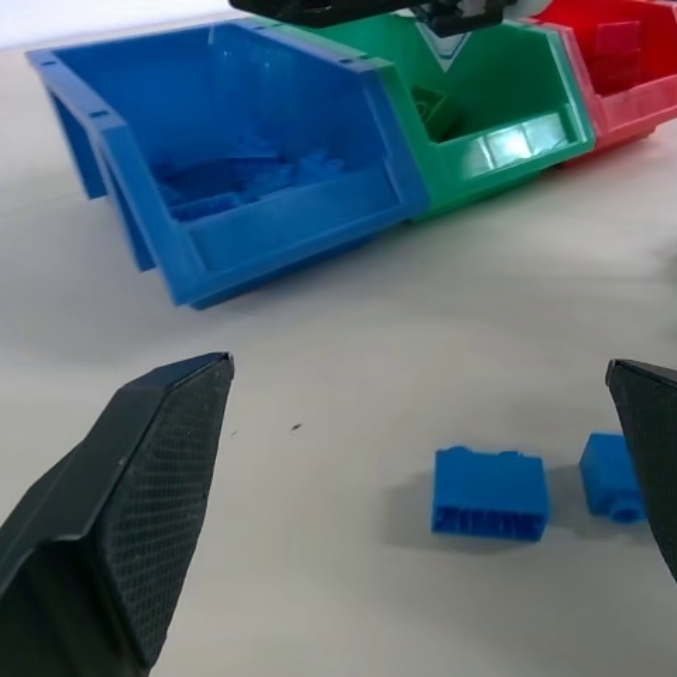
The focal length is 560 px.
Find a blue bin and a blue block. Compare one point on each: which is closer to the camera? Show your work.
Blue bin: at (246, 148), depth ≈ 33.2 cm
Blue block: at (487, 494), depth ≈ 15.2 cm
Compare the depths: 15.2 < 33.2
Answer: blue block
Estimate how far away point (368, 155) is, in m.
0.26
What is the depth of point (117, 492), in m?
0.06
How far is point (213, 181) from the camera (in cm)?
31.4
